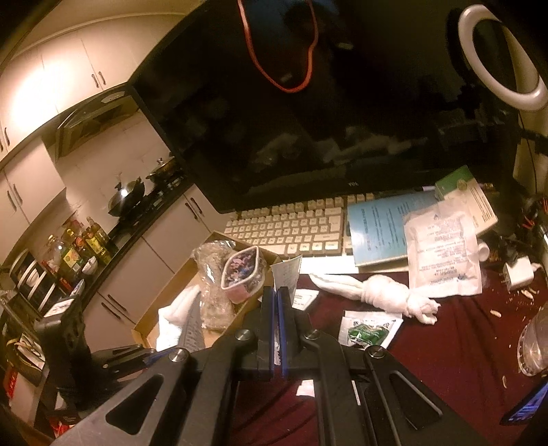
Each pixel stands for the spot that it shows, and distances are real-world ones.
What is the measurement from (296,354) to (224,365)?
27mm

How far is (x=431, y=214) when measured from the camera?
9.51 inches

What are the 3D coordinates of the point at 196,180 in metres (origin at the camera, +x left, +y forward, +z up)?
(0.189, 0.502, 0.142)

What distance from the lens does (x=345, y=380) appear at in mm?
52

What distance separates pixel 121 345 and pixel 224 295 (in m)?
0.962

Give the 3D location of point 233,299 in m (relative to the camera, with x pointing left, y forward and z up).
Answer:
(0.056, 0.307, -0.094)

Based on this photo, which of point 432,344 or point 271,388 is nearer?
point 432,344

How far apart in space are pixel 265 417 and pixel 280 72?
0.478 meters

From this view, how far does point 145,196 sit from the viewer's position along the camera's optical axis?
132.1cm

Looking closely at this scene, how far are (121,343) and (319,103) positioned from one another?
1253mm

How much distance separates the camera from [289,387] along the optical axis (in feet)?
0.720

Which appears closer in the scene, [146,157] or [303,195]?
[303,195]

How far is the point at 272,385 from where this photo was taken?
0.229m

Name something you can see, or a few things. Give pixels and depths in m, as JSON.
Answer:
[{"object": "knotted white cloth", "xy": [383, 295], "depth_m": 0.226}, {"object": "small green sachet", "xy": [369, 329], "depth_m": 0.218}, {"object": "flat white pouch", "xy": [442, 254], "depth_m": 0.216}]

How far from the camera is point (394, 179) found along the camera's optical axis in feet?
1.066

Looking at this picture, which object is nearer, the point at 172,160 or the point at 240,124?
the point at 240,124

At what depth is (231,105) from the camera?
0.318m

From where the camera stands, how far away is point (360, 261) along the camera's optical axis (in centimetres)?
30.2
